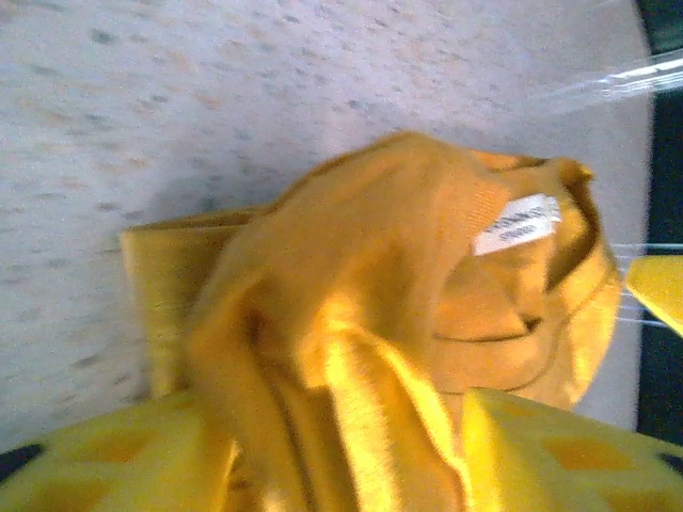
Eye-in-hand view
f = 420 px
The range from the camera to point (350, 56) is 13.3 cm.
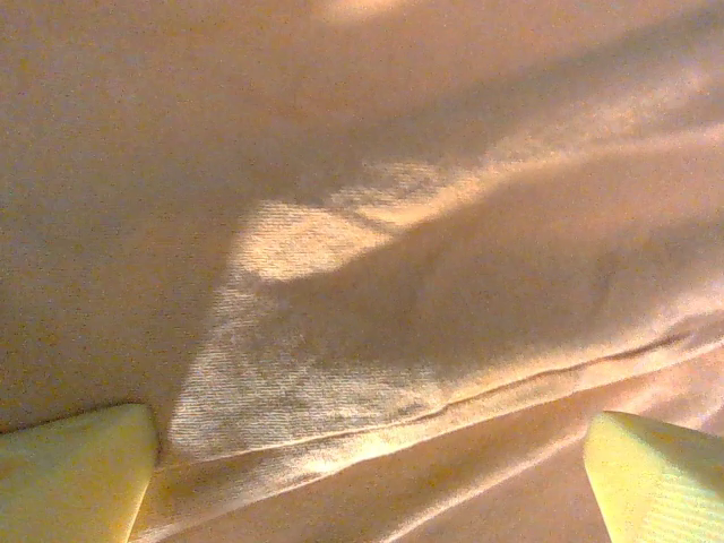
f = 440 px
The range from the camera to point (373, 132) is 9.9 cm.
